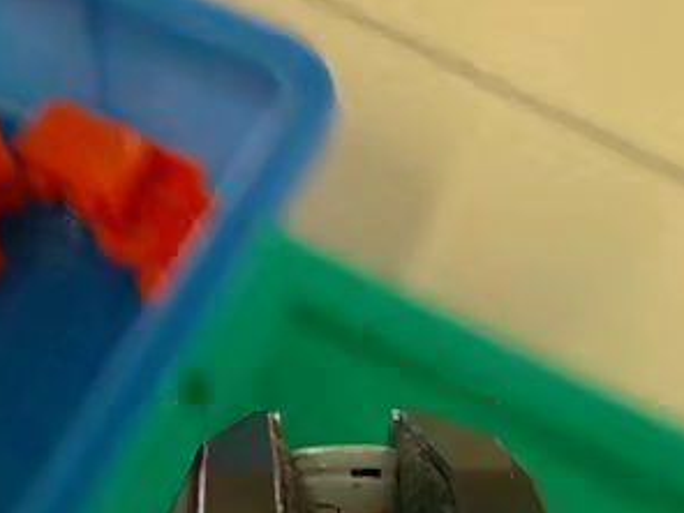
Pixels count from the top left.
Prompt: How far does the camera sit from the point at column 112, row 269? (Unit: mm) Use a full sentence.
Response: The point at column 112, row 269 appears at a camera distance of 233 mm.

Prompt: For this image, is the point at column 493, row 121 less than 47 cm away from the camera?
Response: Yes.

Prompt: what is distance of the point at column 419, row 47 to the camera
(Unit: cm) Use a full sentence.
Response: The camera sees the point at column 419, row 47 at a depth of 29.1 cm.

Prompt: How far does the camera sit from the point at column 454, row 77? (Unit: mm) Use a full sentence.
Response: Relative to the camera, the point at column 454, row 77 sits at a depth of 289 mm.

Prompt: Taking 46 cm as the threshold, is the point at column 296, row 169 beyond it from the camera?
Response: No.

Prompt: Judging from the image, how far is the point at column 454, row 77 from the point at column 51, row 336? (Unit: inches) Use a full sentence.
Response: The straight-line distance between the point at column 454, row 77 and the point at column 51, row 336 is 5.7 in.

